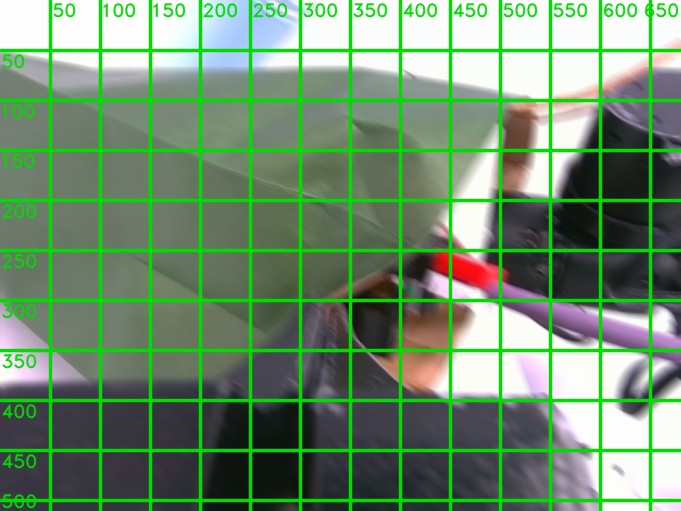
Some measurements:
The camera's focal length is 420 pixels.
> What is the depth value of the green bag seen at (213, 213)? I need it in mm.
roughly 156 millimetres
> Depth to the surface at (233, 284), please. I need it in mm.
roughly 157 millimetres
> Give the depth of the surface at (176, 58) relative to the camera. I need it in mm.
roughly 402 millimetres
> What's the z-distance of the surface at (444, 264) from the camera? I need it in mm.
roughly 152 millimetres
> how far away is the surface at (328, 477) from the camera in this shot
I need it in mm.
roughly 29 millimetres
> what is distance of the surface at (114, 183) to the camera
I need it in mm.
roughly 178 millimetres
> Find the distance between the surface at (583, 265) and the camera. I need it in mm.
roughly 200 millimetres
